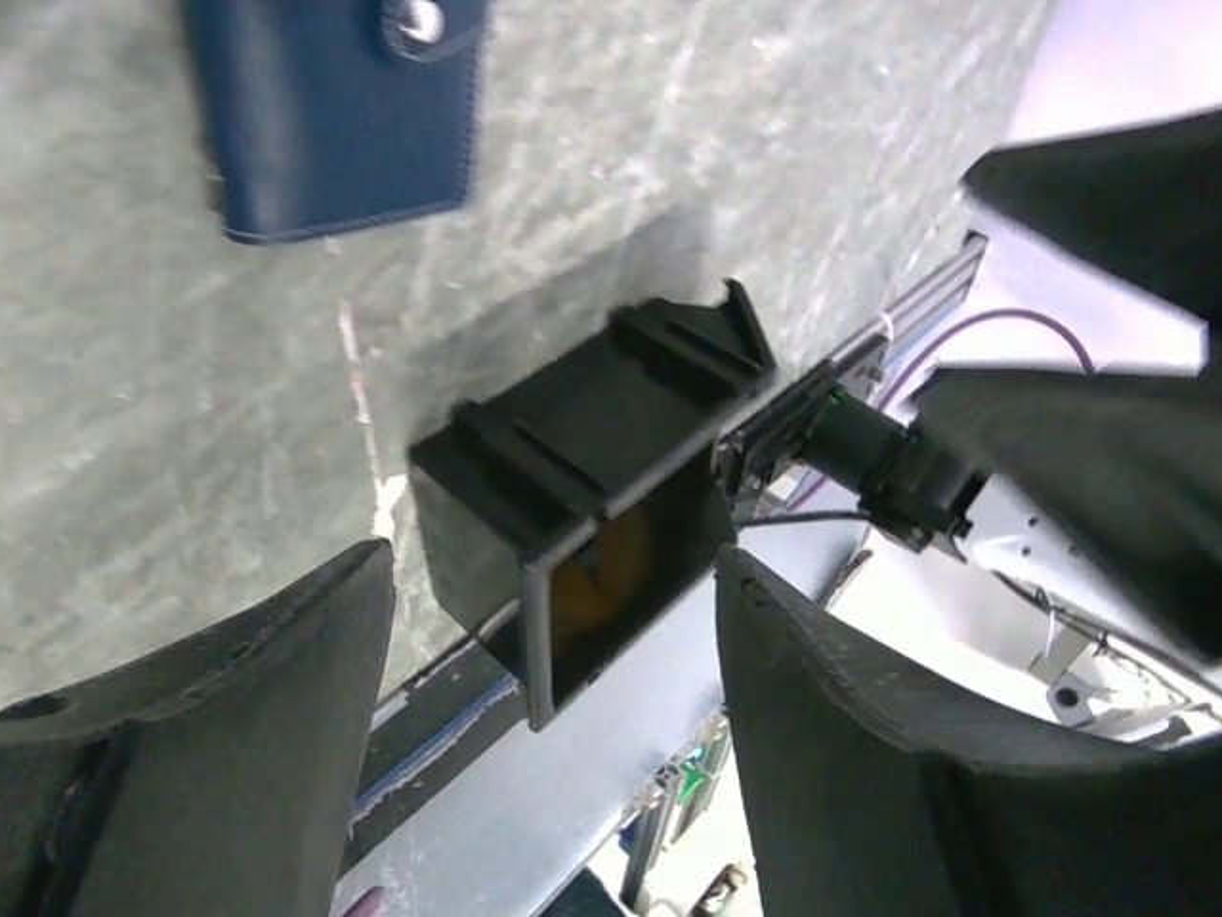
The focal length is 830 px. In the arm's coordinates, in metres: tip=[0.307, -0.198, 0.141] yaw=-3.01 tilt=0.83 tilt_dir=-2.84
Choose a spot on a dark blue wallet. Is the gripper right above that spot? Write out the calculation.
Dark blue wallet: pixel (337, 77)
Going straight down, the gripper lands at: (188, 285)
Error right in the picture ≈ 0.044 m
Error up in the picture ≈ 0.047 m
Picture right, in the arm's axes = (cos(yaw), sin(yaw)) = (cos(-3.01), sin(-3.01)) = (-0.991, -0.131)
Picture up, in the arm's axes = (-sin(yaw), cos(yaw)) = (0.131, -0.991)
Move = error right × picture right + error up × picture up = 0.044 × (-0.991, -0.131) + 0.047 × (0.131, -0.991) = (-0.037, -0.052) m
Goal = tip + move = (0.307, -0.198) + (-0.037, -0.052) = (0.270, -0.250) m
Length of the move = √((-0.037)² + (-0.052)²) = 0.064 m
Lined up (within 0.02 m)? 0.064 ≥ 0.02, so no
